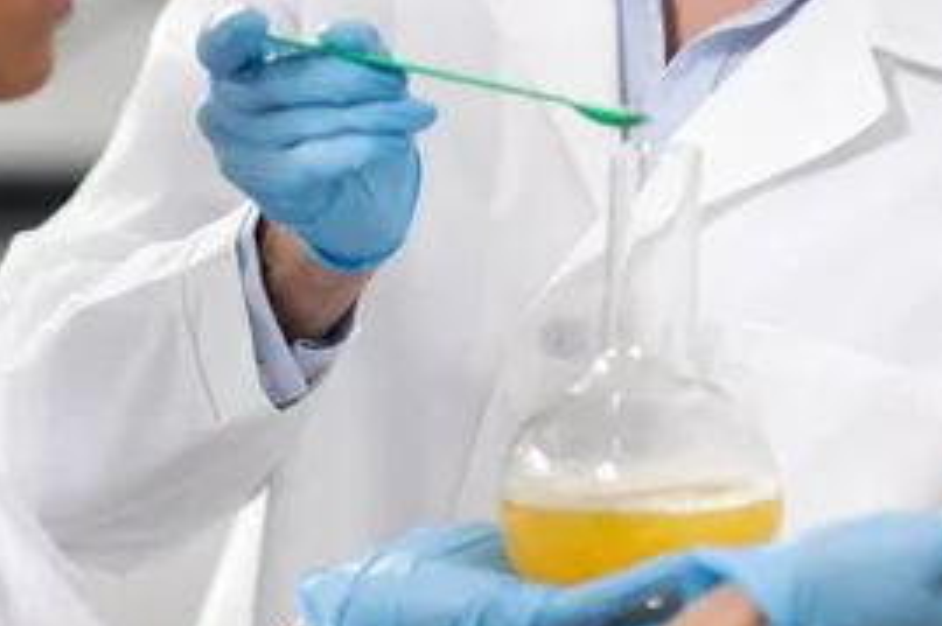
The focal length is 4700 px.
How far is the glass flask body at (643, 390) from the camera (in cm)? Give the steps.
Endpoints: (623, 133), (718, 547)
Actual size: about 12.8 cm
Apparent size = sqrt((718 - 623)^2 + (547 - 133)^2) = 425 px
Distance = focal length * actual size / apparent size = 4700 * 12.8 / 425 = 141.6 cm
